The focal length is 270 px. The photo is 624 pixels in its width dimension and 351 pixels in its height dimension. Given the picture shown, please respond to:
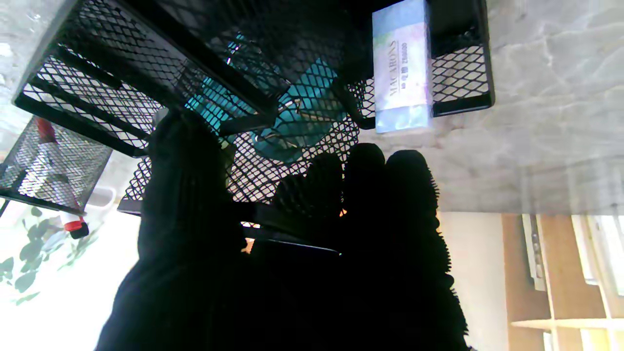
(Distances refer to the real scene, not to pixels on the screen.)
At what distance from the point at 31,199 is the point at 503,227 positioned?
48.9 centimetres

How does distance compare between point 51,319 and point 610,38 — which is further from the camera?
point 51,319

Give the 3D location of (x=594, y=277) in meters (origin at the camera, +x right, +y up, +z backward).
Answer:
(0.253, -0.086, -0.227)

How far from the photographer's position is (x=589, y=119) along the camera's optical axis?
0.144 m

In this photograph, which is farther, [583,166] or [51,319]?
[51,319]

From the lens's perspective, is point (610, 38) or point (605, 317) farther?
point (605, 317)

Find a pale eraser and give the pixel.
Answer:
(402, 63)

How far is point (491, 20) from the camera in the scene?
0.107 m

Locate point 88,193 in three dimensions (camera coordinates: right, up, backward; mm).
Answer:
(-246, -16, -300)

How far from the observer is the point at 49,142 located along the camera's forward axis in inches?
11.03

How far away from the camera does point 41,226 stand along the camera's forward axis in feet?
2.773

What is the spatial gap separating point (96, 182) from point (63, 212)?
4.8 centimetres

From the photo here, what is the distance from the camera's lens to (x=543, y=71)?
123 millimetres

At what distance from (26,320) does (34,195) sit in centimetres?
71.9

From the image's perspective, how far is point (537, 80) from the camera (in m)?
0.128

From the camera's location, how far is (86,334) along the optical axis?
1.837 feet

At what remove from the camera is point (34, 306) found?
0.700 metres
